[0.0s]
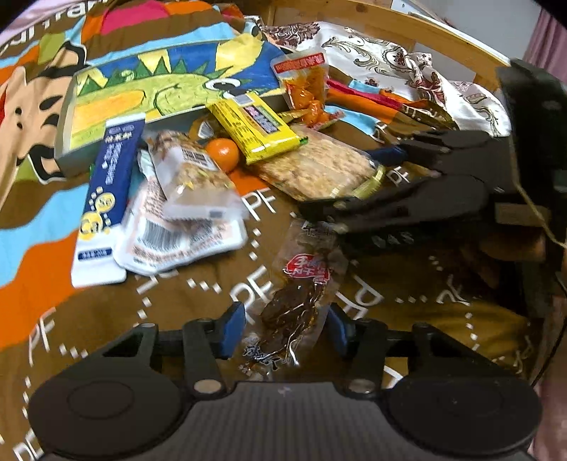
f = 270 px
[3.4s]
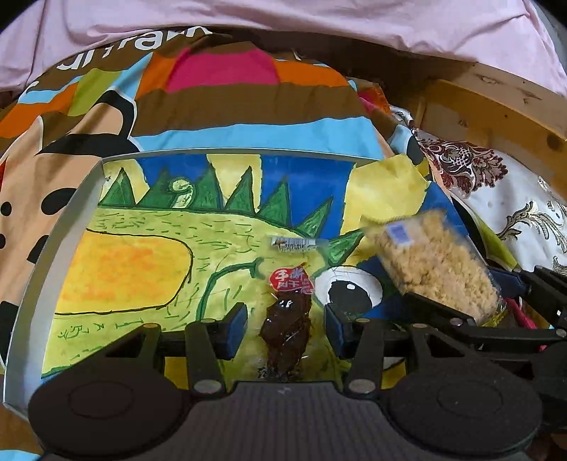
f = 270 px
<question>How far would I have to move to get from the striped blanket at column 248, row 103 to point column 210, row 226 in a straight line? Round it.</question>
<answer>17 centimetres</answer>
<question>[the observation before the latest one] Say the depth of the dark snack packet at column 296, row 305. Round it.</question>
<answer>15 centimetres</answer>
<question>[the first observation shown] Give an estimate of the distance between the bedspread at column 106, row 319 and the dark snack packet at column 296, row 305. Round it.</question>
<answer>11 centimetres</answer>
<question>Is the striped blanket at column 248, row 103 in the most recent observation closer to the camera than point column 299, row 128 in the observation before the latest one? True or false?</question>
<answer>false</answer>
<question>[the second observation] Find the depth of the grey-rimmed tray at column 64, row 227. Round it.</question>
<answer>16 centimetres</answer>
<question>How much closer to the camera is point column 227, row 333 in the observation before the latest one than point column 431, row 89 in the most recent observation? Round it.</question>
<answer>31 centimetres</answer>
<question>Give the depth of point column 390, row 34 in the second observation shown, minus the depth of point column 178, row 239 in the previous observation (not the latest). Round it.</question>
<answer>15 centimetres</answer>
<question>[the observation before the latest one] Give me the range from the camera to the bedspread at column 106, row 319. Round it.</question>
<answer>12 centimetres</answer>
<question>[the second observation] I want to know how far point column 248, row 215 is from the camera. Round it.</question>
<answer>23 centimetres</answer>
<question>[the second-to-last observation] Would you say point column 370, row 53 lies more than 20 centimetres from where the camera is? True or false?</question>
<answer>true</answer>
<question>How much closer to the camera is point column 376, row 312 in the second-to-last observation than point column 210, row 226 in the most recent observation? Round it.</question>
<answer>6 centimetres</answer>
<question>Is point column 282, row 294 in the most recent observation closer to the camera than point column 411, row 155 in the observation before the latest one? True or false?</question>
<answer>true</answer>
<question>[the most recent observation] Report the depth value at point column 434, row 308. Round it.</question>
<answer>12 centimetres</answer>
